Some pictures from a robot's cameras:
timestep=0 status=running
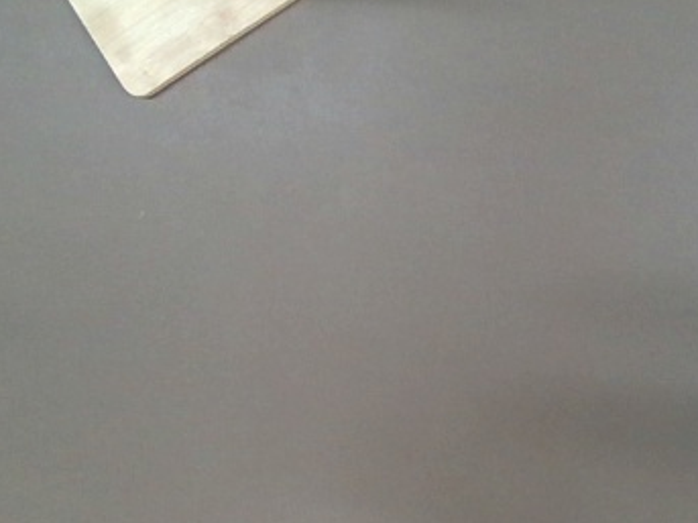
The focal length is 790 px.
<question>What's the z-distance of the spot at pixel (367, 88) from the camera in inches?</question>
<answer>Approx. 24.2 inches.</answer>
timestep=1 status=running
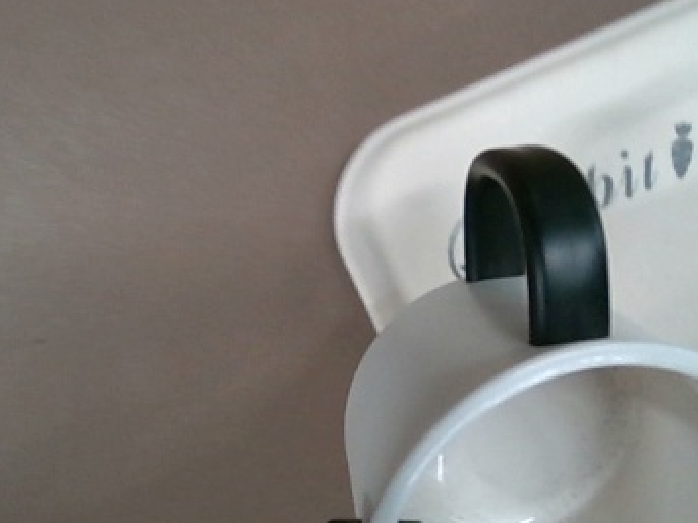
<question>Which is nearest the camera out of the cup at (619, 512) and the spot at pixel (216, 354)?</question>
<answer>The cup at (619, 512).</answer>
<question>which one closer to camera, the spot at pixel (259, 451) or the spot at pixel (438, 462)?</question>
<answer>The spot at pixel (438, 462).</answer>
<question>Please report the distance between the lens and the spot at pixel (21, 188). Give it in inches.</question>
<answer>Approx. 10.7 inches.</answer>
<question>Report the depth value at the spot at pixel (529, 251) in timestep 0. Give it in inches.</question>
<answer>Approx. 24.1 inches.</answer>
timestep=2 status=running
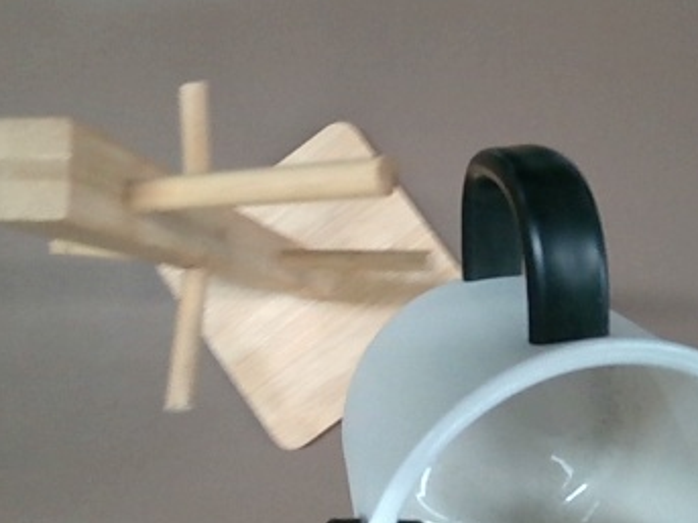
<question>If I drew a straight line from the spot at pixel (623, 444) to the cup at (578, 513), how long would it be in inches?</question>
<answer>Approx. 0.9 inches.</answer>
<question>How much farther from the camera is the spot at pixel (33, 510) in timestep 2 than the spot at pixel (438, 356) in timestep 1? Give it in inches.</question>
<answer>15.2 inches.</answer>
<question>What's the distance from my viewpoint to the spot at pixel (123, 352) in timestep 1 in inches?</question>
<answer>Approx. 11.1 inches.</answer>
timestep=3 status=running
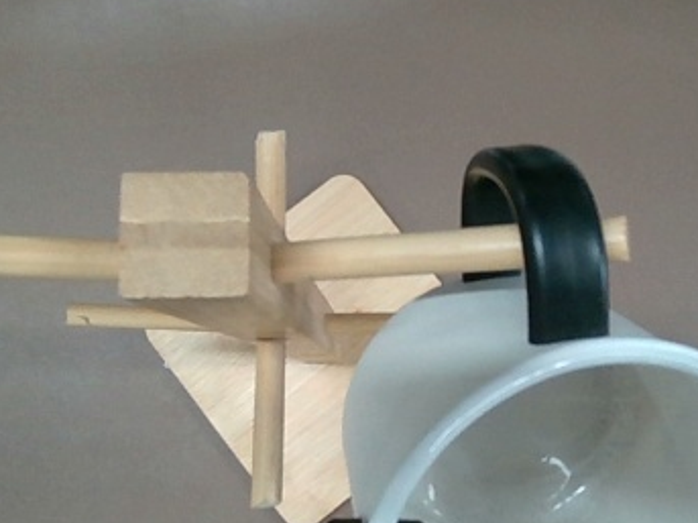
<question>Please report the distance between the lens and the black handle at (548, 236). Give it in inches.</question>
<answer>Approx. 5.5 inches.</answer>
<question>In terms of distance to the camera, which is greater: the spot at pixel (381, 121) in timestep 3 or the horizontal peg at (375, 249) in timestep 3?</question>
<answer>The spot at pixel (381, 121) in timestep 3.</answer>
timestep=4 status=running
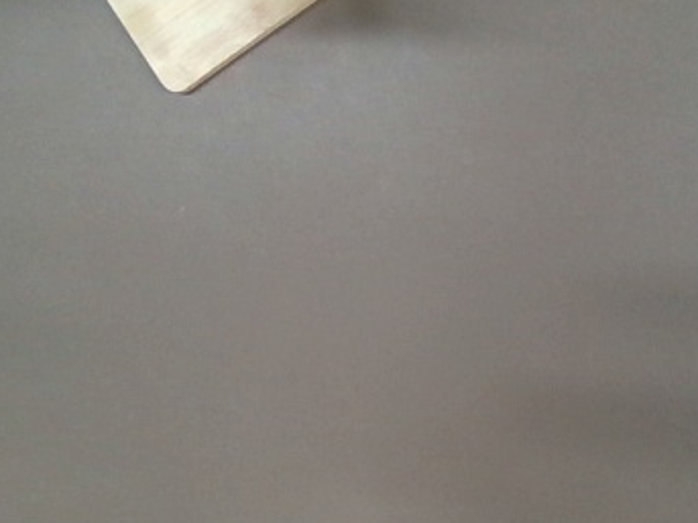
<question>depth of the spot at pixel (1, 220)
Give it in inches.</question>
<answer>Approx. 26.9 inches.</answer>
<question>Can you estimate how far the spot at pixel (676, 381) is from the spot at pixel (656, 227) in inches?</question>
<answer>Approx. 4.9 inches.</answer>
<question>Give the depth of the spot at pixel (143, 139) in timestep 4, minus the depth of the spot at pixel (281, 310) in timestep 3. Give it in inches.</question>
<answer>17.8 inches.</answer>
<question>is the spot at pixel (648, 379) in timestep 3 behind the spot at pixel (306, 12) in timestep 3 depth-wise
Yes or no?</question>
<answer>No.</answer>
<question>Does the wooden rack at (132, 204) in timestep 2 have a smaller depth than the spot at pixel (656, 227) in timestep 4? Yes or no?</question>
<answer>Yes.</answer>
